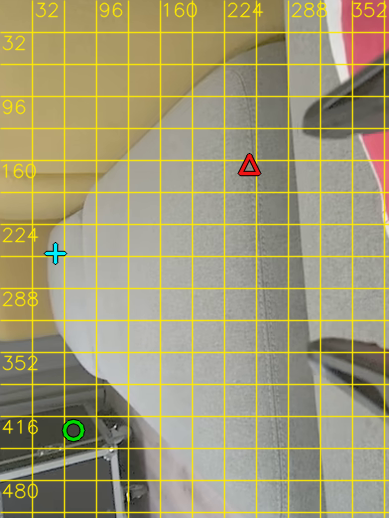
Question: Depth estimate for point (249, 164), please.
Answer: 0.51 m

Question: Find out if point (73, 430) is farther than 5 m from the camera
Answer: nope

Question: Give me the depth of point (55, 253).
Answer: 2.23 m

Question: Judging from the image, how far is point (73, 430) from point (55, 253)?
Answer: 1.10 m

